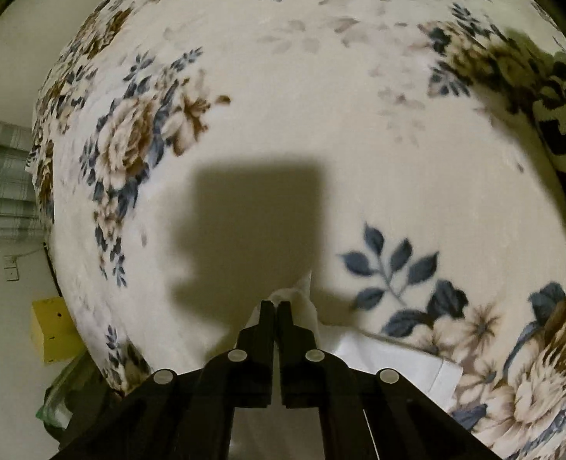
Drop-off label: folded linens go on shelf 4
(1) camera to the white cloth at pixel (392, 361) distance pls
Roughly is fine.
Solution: 14 cm
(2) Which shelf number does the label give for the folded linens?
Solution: The label says they go on shelf 4.
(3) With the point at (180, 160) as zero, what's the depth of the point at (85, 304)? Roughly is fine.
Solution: 6 cm
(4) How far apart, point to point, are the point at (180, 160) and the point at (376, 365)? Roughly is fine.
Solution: 22 cm
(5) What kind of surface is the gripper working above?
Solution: It is above a pale, cream-coloured surface covered in fabric with a floral print.
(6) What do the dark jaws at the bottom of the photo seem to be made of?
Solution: They look like black plastic, with metallic-looking round fasteners.
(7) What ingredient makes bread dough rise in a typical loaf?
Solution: Yeast
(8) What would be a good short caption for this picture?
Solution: Gripper over floral fabric
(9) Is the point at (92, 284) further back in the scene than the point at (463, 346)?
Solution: Yes
